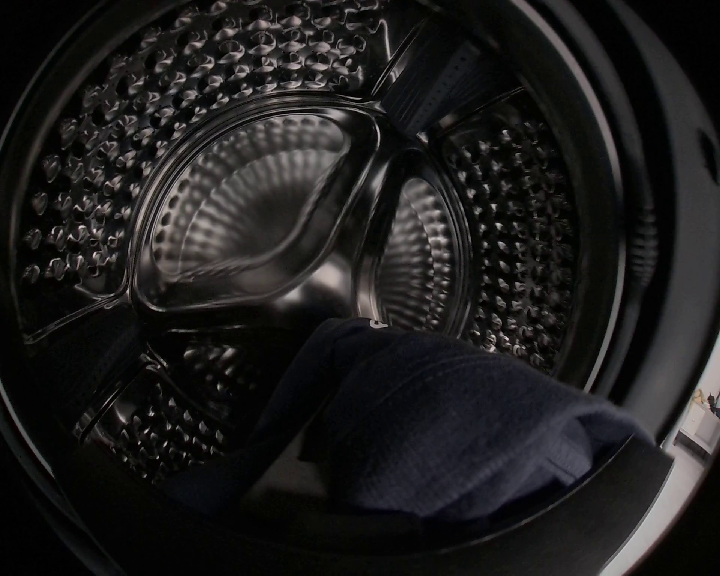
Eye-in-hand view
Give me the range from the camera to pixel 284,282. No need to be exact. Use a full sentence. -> The estimated depth of pixel 284,282 from the camera is 0.18 meters.
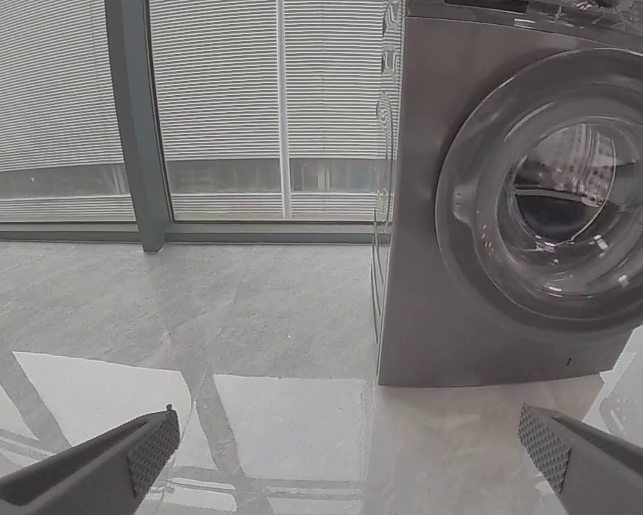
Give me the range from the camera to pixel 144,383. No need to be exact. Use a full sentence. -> The estimated depth of pixel 144,383 from the camera is 0.79 meters.
